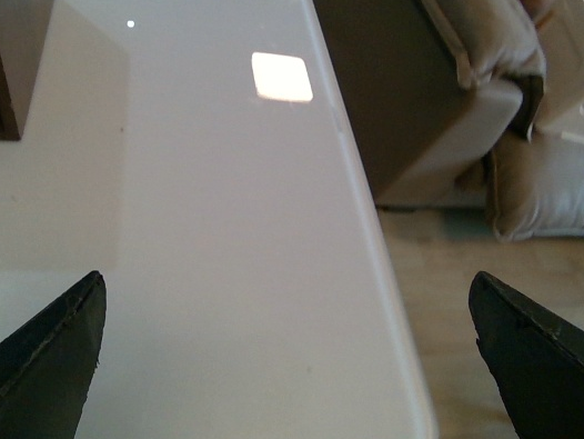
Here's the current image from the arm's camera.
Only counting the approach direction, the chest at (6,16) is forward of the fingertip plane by 29.9 cm.
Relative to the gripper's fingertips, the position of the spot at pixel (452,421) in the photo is lower.
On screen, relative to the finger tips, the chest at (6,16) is higher.
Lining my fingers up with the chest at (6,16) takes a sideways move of 20.5 cm left.
